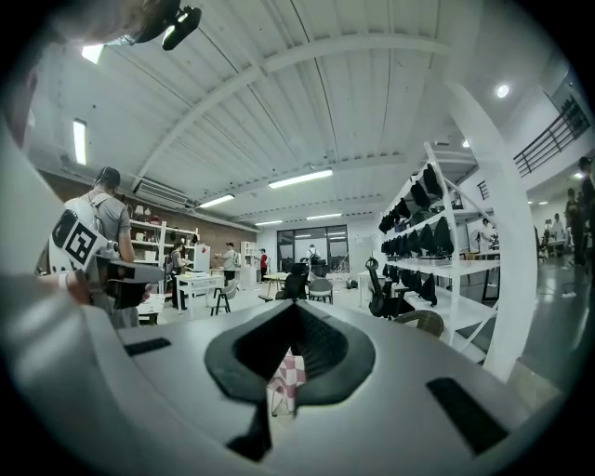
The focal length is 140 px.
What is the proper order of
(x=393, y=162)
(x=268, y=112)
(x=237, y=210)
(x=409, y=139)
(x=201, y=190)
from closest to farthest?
(x=268, y=112), (x=409, y=139), (x=393, y=162), (x=201, y=190), (x=237, y=210)

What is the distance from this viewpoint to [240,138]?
1.80m

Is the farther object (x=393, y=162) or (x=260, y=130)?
(x=393, y=162)

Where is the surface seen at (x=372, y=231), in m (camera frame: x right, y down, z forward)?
(2.837, -0.048, 4.808)

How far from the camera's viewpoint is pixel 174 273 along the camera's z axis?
239.2cm

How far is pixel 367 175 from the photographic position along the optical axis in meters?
2.80

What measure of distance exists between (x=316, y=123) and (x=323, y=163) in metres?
0.91

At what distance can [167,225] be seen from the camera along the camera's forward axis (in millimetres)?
3227

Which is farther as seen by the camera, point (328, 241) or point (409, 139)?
point (328, 241)

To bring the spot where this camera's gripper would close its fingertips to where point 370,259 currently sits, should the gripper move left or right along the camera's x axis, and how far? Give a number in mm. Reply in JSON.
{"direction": "right", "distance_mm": 1069}

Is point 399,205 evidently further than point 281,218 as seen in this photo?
No

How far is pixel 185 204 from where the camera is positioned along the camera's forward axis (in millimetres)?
3343

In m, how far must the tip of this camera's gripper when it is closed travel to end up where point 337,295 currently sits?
4.40

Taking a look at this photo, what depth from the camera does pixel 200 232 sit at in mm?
4223

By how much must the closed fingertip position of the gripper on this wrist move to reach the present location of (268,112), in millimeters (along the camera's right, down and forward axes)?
(-335, -1546, 1295)

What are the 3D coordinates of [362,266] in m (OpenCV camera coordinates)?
(2.554, 1.313, 5.013)

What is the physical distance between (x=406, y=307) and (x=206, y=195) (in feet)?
16.26

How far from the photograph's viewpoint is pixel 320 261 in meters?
4.30

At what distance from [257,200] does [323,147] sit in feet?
8.70

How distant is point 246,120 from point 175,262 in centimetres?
302.2

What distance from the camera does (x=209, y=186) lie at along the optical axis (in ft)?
10.06

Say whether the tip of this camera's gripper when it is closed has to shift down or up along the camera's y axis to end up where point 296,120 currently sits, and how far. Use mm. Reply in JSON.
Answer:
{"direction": "up", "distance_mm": 1526}

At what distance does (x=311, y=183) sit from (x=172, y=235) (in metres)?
3.77

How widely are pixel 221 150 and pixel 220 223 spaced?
3.60m

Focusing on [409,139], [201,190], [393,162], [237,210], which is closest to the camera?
[409,139]

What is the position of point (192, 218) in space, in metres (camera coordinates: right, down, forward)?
(-3.410, -0.474, 4.017)

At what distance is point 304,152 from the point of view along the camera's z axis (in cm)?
218.0
